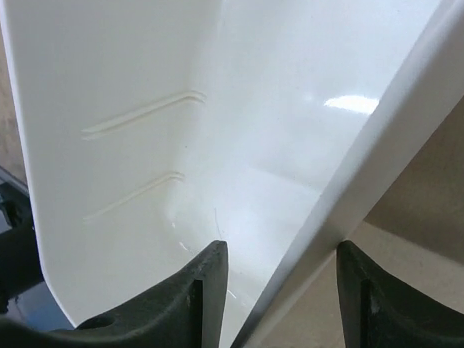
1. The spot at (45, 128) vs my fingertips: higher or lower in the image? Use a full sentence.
In the image, the spot at (45, 128) appears higher than the fingertips.
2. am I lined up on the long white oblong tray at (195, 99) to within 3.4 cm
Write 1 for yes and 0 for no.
0
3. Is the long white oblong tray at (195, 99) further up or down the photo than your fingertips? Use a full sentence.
In the photo, the long white oblong tray at (195, 99) appears further up.
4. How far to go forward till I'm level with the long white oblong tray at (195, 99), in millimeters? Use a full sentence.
The approach depth from the fingertips to the long white oblong tray at (195, 99) is about 82 mm.
